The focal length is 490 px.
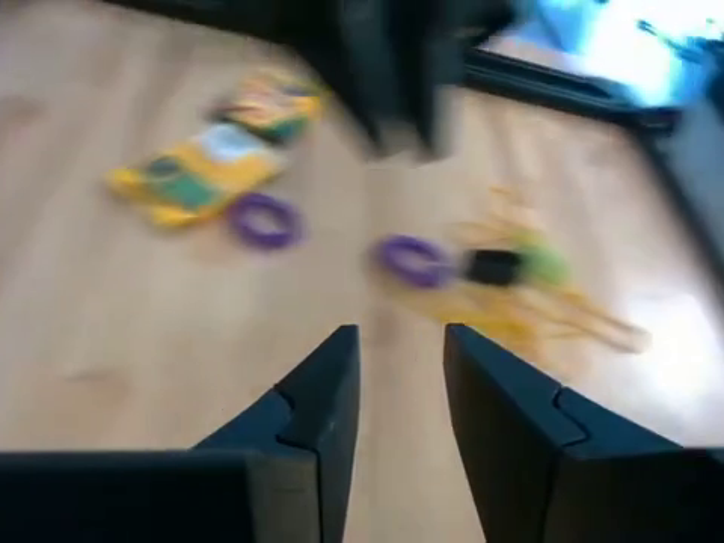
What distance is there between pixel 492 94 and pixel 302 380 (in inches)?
23.64

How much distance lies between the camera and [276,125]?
0.443m

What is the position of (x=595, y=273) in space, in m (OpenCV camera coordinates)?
(0.211, 0.002, 0.443)

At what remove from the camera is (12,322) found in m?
0.285

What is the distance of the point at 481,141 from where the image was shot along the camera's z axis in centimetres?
53.0

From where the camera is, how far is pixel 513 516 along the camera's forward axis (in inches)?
2.88

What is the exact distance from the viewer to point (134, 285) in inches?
12.59

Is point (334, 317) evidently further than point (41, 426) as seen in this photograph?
Yes

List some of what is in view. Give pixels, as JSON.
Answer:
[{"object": "purple ring", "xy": [263, 222]}]

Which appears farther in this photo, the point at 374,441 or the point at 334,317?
the point at 334,317

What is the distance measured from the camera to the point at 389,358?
1.098ft

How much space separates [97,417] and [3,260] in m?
0.125

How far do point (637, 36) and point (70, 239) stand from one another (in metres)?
3.888

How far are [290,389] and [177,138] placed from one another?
0.391m

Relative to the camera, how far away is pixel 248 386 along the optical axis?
0.297 m

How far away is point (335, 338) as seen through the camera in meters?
0.099

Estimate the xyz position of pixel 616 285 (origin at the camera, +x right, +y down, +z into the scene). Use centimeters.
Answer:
(22.8, 1.3, 44.0)

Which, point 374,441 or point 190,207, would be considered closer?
point 374,441
